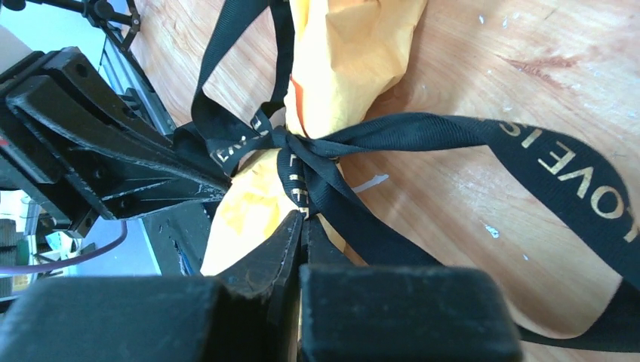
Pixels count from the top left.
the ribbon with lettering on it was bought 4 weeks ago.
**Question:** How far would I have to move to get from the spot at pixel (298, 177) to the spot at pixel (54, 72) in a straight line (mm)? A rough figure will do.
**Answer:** 146 millimetres

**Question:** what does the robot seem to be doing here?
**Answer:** tying a ribbon around some fabric

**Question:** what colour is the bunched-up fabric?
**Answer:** pale yellow

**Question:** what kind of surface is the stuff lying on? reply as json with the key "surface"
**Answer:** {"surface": "wooden tabletop"}

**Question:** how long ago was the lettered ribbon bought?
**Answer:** 4 weeks ago

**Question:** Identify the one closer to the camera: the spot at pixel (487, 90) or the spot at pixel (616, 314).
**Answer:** The spot at pixel (616, 314)

